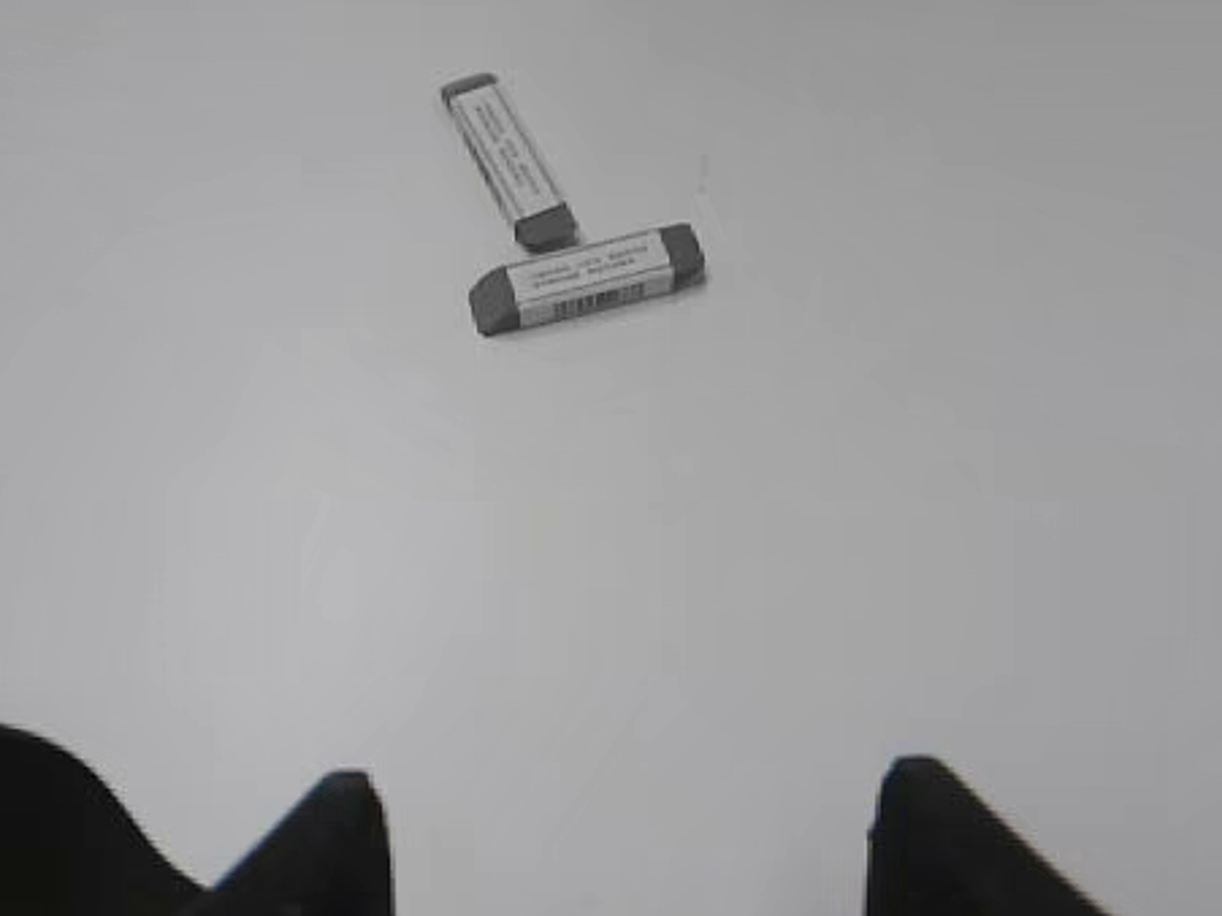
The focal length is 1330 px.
The longest measurement of the eraser at [651, 264] is around 65 millimetres.
The camera is separated from the eraser at [651, 264] by 365 millimetres.
To grasp the eraser at [651, 264], the gripper must open about 18 millimetres.
